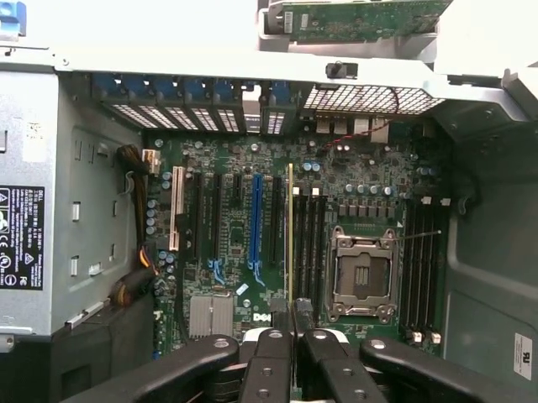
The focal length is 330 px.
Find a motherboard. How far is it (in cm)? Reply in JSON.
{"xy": [258, 220], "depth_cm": 34.1}
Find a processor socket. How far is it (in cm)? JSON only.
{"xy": [361, 270], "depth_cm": 34.9}
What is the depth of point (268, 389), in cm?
7.6
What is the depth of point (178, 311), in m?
0.343
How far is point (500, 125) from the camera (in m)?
0.241
